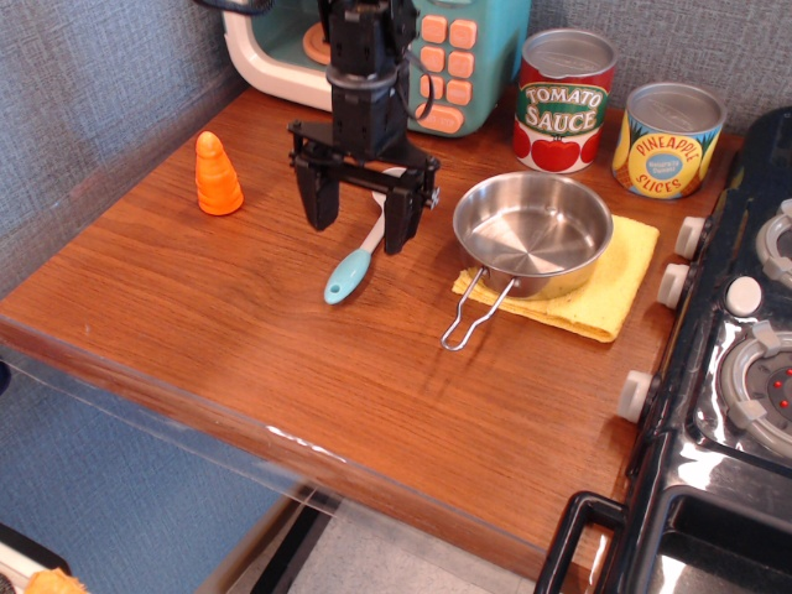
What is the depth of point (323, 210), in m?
0.49
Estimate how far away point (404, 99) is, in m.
0.45
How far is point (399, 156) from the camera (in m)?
0.43
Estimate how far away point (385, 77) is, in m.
0.41
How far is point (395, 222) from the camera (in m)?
0.45
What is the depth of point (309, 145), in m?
0.47
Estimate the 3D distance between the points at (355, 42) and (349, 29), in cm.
0.8
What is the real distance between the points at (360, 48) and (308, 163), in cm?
8.6
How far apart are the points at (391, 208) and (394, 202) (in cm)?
0.5
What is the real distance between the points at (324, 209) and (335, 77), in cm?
10.2
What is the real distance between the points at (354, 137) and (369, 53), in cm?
5.2
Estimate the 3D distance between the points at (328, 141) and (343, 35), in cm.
6.8
